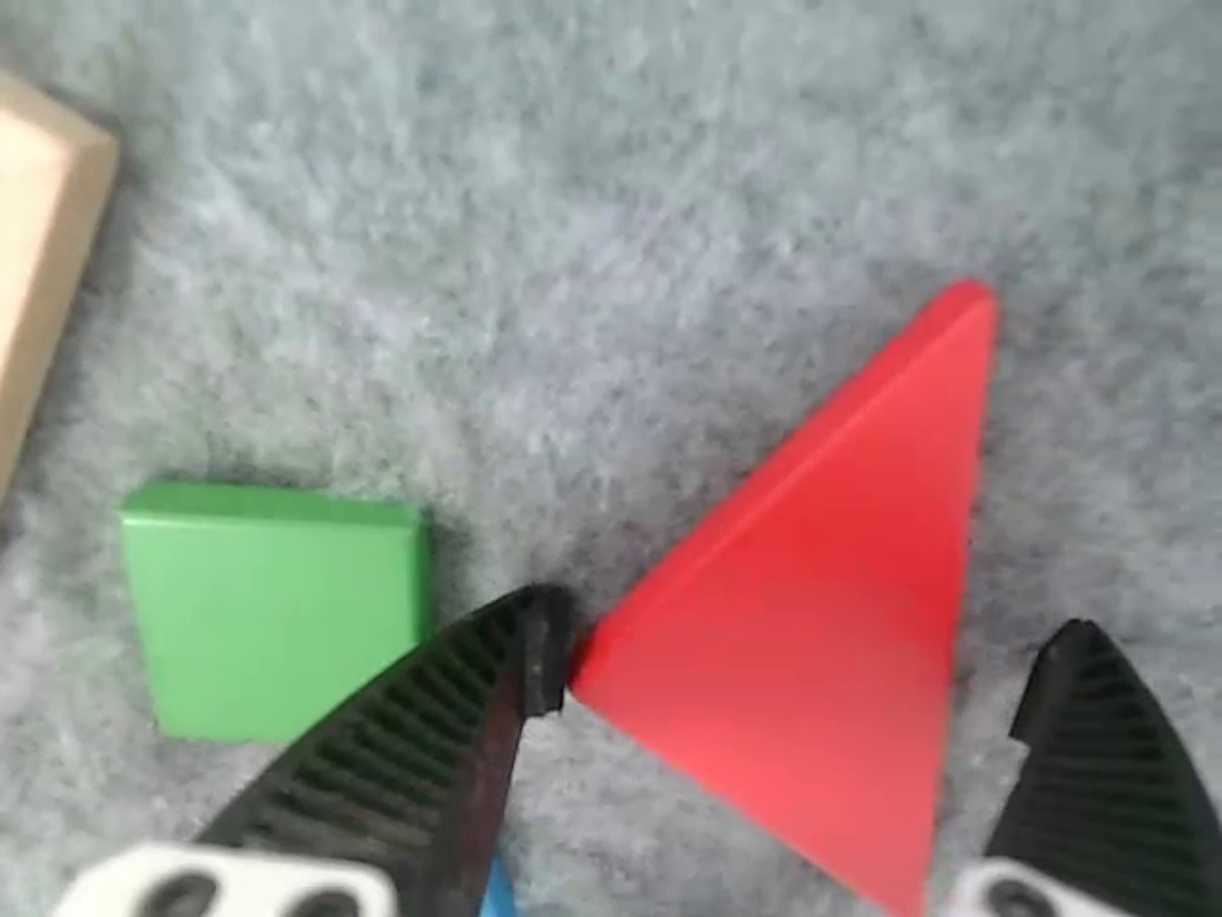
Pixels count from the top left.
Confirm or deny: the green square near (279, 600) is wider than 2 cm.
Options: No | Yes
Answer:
Yes
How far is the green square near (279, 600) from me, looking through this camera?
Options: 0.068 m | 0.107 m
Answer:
0.107 m
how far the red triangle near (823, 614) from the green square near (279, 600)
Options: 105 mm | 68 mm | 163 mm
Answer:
68 mm
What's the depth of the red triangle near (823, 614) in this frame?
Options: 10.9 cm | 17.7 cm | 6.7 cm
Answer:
10.9 cm
